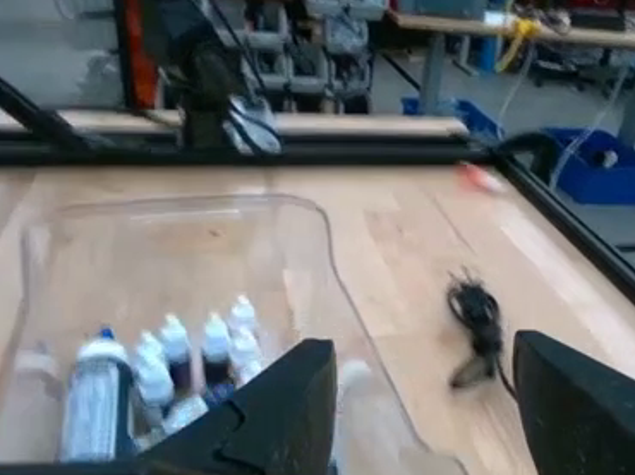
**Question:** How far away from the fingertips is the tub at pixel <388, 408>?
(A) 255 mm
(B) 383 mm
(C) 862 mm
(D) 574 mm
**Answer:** (A)

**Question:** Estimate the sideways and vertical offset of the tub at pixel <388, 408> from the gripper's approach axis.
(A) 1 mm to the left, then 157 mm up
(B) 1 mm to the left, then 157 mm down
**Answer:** (B)

